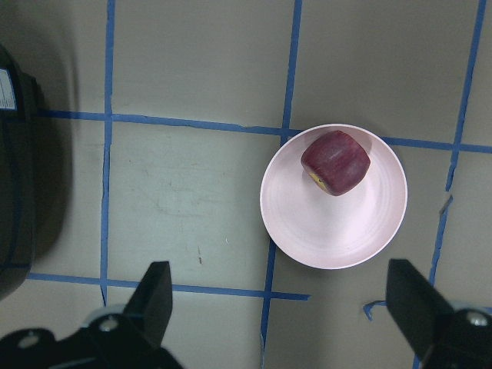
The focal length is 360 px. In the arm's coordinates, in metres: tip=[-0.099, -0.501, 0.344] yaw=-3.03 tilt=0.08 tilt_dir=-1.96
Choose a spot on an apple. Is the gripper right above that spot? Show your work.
Apple: at (337, 163)
Where the gripper would land: (256, 178)
Error right in the image ≈ 0.092 m
Error up in the image ≈ 0.026 m
Image right, in the arm's axes = (cos(yaw), sin(yaw)) = (cos(-3.03), sin(-3.03)) = (-0.994, -0.111)
Image up, in the arm's axes = (-sin(yaw), cos(yaw)) = (0.111, -0.994)
Move = error right × image right + error up × image up = 0.092 × (-0.994, -0.111) + 0.026 × (0.111, -0.994) = (-0.089, -0.036) m
New position = tip + move = (-0.099, -0.501) + (-0.089, -0.036) = (-0.188, -0.537) m
Length of the move = √((-0.089)² + (-0.036)²) = 0.096 m
Lined up (within 0.02 m)? 0.096 ≥ 0.02, so no
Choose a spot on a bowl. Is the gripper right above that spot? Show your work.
Bowl: at (325, 231)
Where the gripper would land: (256, 178)
Error right in the image ≈ 0.097 m
Error up in the image ≈ -0.076 m
Image right, in the arm's axes = (cos(yaw), sin(yaw)) = (cos(-3.03), sin(-3.03)) = (-0.994, -0.111)
Image up, in the arm's axes = (-sin(yaw), cos(yaw)) = (0.111, -0.994)
Move = error right × image right + error up × image up = 0.097 × (-0.994, -0.111) + (-0.076) × (0.111, -0.994) = (-0.105, 0.065) m
New position = tip + move = (-0.099, -0.501) + (-0.105, 0.065) = (-0.204, -0.436) m
Length of the move = √((-0.105)² + 0.065²) = 0.123 m
Lined up (within 0.02 m)? 0.123 ≥ 0.02, so no
